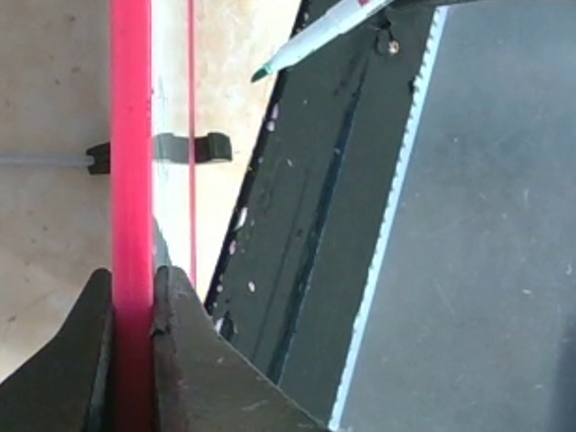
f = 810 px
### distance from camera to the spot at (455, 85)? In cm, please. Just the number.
62.0

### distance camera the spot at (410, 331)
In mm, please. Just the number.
576

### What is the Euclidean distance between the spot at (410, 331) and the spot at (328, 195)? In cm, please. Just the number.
12.4

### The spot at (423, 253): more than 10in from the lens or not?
Yes.

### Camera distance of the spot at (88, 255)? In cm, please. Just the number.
38.1

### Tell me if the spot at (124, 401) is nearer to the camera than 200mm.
Yes.

